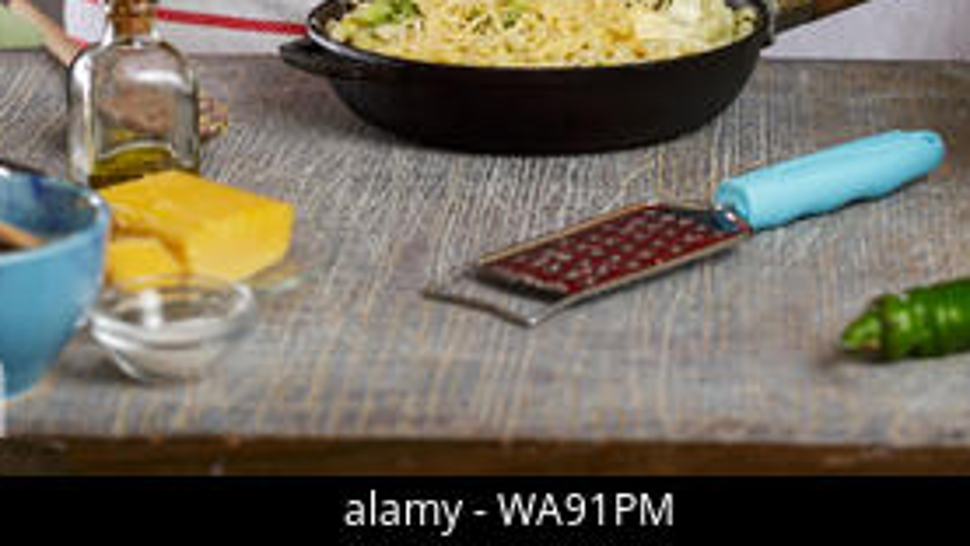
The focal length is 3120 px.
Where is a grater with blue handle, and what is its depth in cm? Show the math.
Position in the image: (684, 229)
Endpoints: (425, 295), (940, 145)
Span in the image = sqrt((940 - 425)^2 + (295 - 145)^2) = 536 px
Physical span ≈ 22.8 cm
Distance from the camera = focal length * physical span / span in the image = 3120 * 22.8 / 536 = 132.7 cm
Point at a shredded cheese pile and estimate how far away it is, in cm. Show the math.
Position in the image: (544, 19)
Endpoints: (327, 29), (754, 19)
Span in the image = sqrt((754 - 327)^2 + (29 - 19)^2) = 427 px
Physical span ≈ 20.6 cm
Distance from the camera = focal length * physical span / span in the image = 3120 * 20.6 / 427 = 150.5 cm
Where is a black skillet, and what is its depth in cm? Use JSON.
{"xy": [618, 89], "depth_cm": 143.2}
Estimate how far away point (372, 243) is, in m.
1.347
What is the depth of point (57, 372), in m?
1.222
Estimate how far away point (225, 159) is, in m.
1.463
